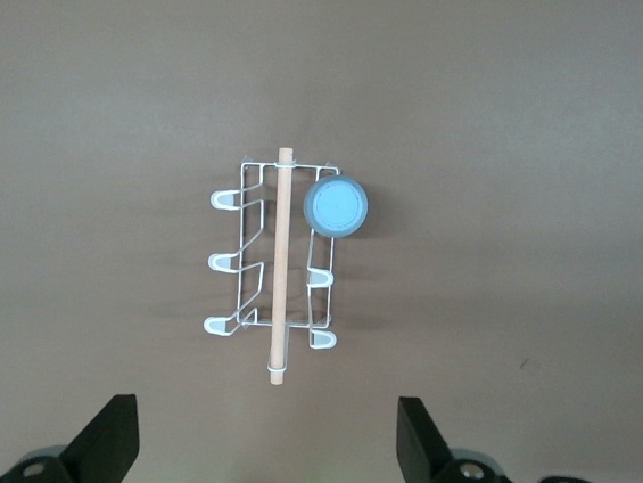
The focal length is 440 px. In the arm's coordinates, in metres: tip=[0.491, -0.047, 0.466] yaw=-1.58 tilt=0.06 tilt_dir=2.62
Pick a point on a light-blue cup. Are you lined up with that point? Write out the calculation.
Light-blue cup: at (334, 205)
Spot straight below the gripper: (298, 253)
Gap right in the picture ≈ 0.043 m
Gap up in the picture ≈ 0.071 m
Picture right, in the arm's axes = (cos(yaw), sin(yaw)) = (cos(-1.58), sin(-1.58)) = (-0.009, -1.000)
Picture up, in the arm's axes = (-sin(yaw), cos(yaw)) = (1.000, -0.009)
Move = gap right * picture right + gap up * picture up = 0.043 * (-0.009, -1.000) + 0.071 * (1.000, -0.009) = (0.071, -0.044) m
Target = tip + move = (0.491, -0.047) + (0.071, -0.044) = (0.562, -0.091) m
Length of the move = sqrt(0.071^2 + (-0.044)^2) = 0.084 m
Lined up (within 0.02 m)? 0.084 >= 0.02, so no
